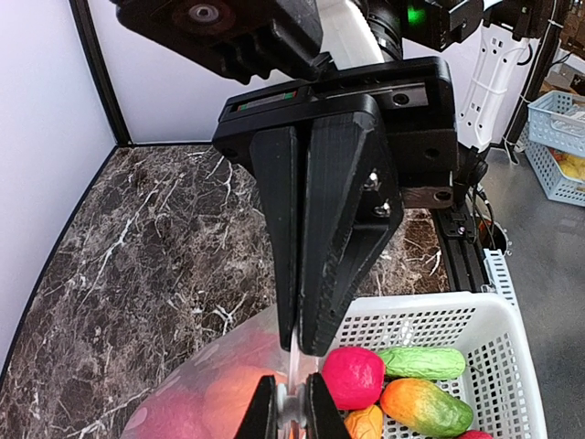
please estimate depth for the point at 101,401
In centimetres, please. The point at 101,401 appears at a camera distance of 33.0 cm.
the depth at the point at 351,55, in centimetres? The camera is separated from the point at 351,55 by 10.4 cm.
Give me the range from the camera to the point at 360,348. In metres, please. Along the camera's viewing axis, the point at 360,348 is 0.316 m out.
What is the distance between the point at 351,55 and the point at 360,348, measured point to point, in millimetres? The distance separating the point at 351,55 and the point at 360,348 is roughly 297 mm.
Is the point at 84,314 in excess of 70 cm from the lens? nope
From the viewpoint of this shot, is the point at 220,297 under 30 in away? yep
